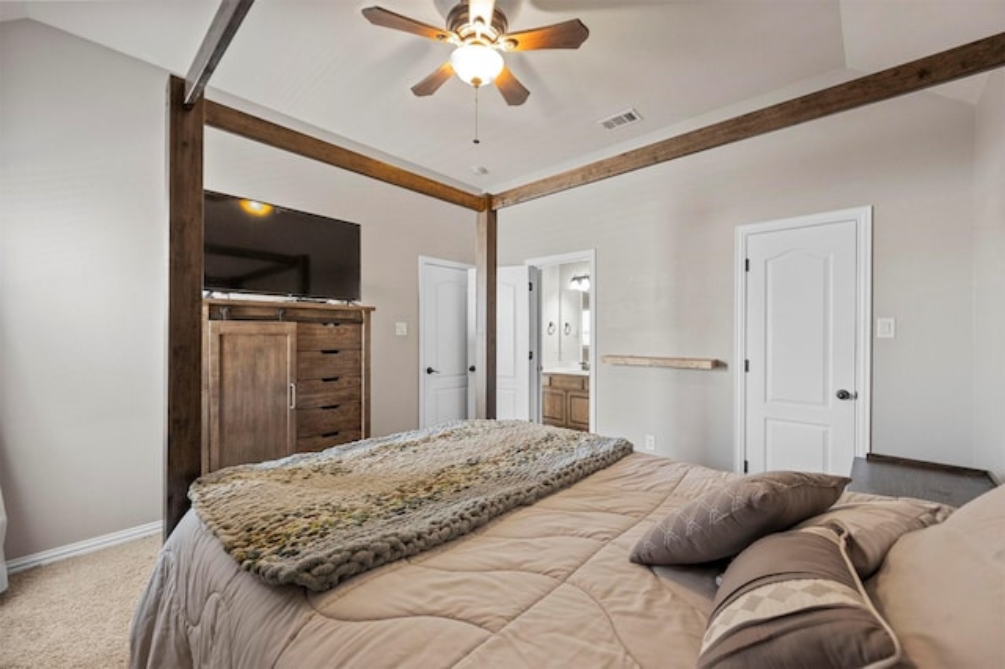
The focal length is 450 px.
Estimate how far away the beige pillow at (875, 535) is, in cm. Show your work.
Opposite edges: (860, 577), (953, 508)
True span ≈ 25.1 cm
Span in the image = √((953 - 860)² + (577 - 508)²) = 116 px
Distance from the camera = focal length × true span / span in the image = 450 × 25.1 / 116 = 97.4 cm
